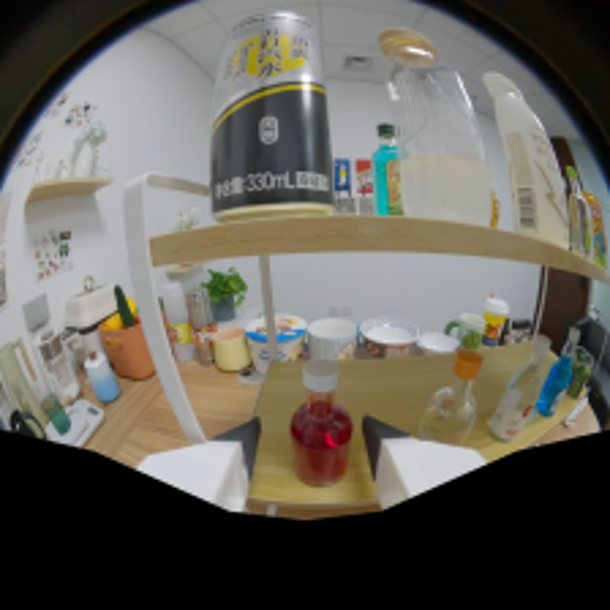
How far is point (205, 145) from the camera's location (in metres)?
1.373

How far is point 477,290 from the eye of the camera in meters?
1.848

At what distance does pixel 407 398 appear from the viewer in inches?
8.59

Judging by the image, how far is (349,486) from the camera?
131 mm

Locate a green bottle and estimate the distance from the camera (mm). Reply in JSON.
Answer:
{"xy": [388, 170], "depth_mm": 172}

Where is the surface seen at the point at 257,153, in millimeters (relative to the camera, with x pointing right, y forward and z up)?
(-17, 69, 53)

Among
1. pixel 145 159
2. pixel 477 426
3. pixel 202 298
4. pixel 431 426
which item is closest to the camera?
pixel 431 426

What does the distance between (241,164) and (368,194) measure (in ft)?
6.213

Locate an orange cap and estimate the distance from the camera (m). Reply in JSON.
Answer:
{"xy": [469, 363], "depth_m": 0.107}

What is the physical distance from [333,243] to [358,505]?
16.9cm

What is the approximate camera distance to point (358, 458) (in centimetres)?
15.6

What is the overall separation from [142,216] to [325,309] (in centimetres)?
195.4

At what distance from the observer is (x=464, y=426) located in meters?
0.110

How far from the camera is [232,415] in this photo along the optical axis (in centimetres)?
41.0

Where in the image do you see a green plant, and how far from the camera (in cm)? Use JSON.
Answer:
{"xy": [224, 290], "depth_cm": 125.6}

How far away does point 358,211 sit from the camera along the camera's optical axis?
1736mm

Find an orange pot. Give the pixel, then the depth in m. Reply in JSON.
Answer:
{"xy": [129, 347], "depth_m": 0.447}

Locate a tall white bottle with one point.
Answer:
(524, 164)

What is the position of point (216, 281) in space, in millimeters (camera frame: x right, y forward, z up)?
(-489, 1247, 137)

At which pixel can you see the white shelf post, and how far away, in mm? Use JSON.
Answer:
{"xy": [151, 314], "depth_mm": 75}

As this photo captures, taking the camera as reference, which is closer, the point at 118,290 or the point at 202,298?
the point at 118,290

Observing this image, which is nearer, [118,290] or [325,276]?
[118,290]

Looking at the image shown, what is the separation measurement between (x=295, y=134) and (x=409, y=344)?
519 millimetres
